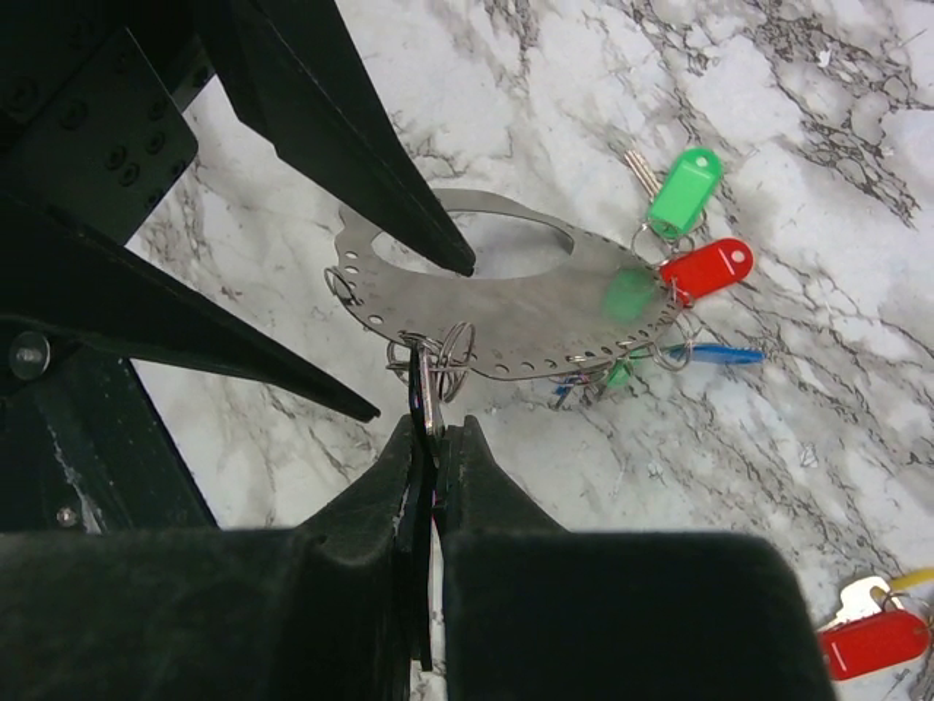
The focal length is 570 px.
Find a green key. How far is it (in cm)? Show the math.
Position in the image: (695, 174)
Edge pixels: (660, 236), (709, 151)
Span in pixels = √((709 − 660)² + (236 − 151)²) = 98 px
Actual span ≈ 4.8 cm
Depth = focal length × actual span / span in pixels = 570 × 4.8 / 98 = 27.9 cm
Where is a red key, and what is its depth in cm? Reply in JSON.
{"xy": [880, 641], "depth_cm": 24.3}
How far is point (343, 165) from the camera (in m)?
0.13
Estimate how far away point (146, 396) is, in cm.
33.5
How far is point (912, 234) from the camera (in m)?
0.26
